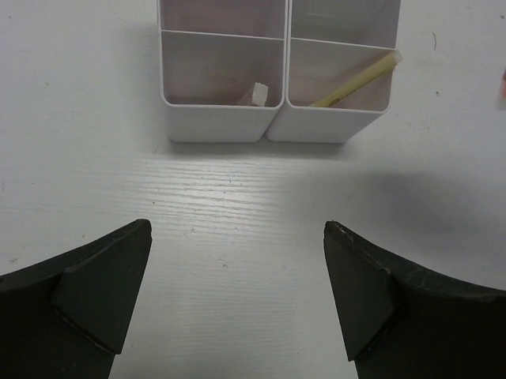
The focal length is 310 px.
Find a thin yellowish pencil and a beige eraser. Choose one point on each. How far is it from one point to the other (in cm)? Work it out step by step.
Thin yellowish pencil: at (387, 63), depth ≈ 25.2 cm
Beige eraser: at (255, 98), depth ≈ 24.3 cm
Offset across the image ≈ 11.3 cm
Depth offset = 25.2 − 24.3 = 0.9 cm
Straight-line distance = √(offset across the image² + depth offset²) = √(11.3² + 0.9²) = 11.3 cm
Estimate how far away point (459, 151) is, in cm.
35.8
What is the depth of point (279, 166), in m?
0.31
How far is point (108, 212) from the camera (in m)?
0.27
